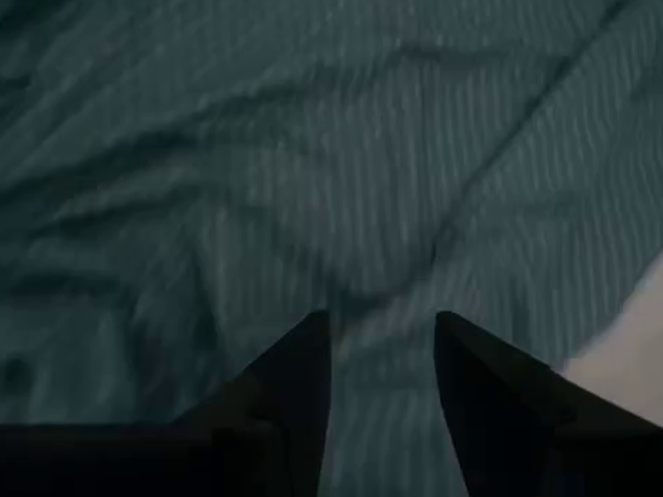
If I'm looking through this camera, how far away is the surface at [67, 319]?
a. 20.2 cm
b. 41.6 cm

a. 20.2 cm

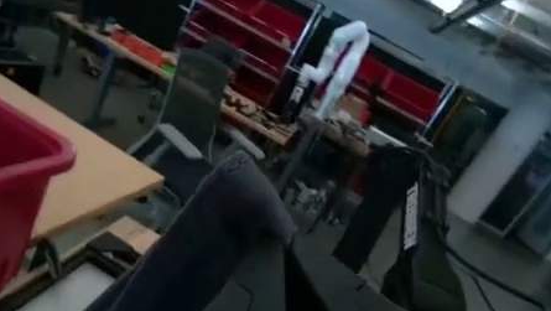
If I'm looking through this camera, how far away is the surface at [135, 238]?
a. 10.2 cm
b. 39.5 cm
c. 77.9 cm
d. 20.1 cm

c. 77.9 cm

